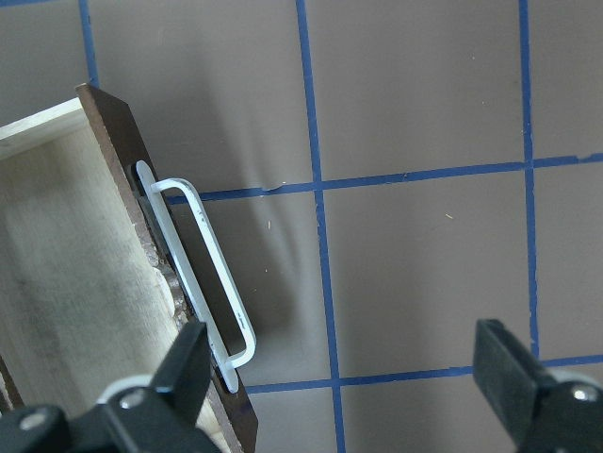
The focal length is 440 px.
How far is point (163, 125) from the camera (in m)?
0.49
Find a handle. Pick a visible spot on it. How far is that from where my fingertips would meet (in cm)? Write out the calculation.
Where the fingertips would meet: at (341, 332), depth ≈ 15.9 cm
Handle: at (227, 362), depth ≈ 36.0 cm
Forward = object depth - fingertip depth = 36.0 - 15.9 = 20.1 cm
Right of the fingertips ≈ -7.8 cm
Down from the fingertips ≈ 7.4 cm
Straight-line distance = √(forward² + right² + down²) = √(20.1² + (-7.8)² + 7.4²) = 22.8 cm
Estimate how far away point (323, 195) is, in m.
0.50
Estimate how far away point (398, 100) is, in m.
0.48
